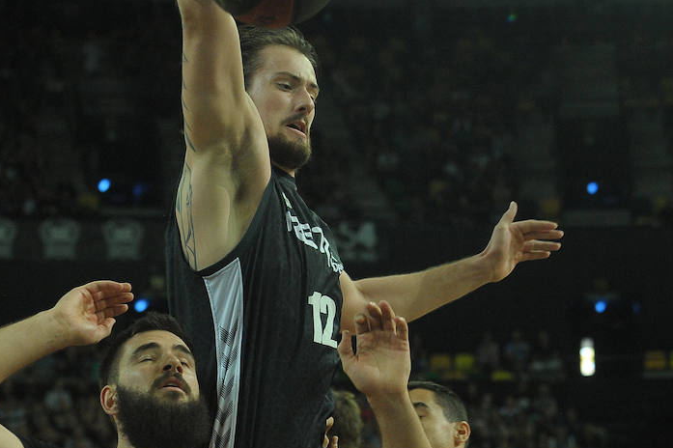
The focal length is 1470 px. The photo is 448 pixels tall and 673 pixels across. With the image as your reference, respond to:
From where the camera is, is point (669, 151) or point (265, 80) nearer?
point (265, 80)

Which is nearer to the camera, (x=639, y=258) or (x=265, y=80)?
(x=265, y=80)

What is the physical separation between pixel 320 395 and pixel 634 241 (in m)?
20.7

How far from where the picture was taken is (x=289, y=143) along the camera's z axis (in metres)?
4.36

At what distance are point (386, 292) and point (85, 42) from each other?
911 inches

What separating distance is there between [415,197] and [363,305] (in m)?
21.9

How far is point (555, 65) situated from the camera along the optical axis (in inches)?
1124

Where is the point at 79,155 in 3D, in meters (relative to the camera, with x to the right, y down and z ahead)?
(-4.56, -1.21, 25.97)

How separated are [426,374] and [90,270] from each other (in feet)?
17.5

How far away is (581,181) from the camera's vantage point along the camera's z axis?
26.6 meters

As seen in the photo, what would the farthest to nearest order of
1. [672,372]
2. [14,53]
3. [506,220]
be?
[14,53] → [672,372] → [506,220]

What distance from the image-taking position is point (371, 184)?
26705 millimetres

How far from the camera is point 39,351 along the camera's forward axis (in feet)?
11.8

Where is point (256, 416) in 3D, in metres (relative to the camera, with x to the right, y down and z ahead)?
(-0.23, 0.55, 4.20)

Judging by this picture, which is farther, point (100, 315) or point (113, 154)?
point (113, 154)

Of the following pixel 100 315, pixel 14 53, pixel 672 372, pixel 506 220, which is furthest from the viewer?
pixel 14 53

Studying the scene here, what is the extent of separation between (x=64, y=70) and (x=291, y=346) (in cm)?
2370

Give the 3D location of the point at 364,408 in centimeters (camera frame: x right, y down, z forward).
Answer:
(40, 266, 2113)

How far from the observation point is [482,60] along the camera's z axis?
94.0 feet

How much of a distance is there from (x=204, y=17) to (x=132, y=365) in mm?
980

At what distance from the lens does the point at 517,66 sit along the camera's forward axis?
93.5 feet

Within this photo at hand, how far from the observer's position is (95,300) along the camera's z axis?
3.77 meters

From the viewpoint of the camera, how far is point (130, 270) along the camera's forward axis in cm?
2205
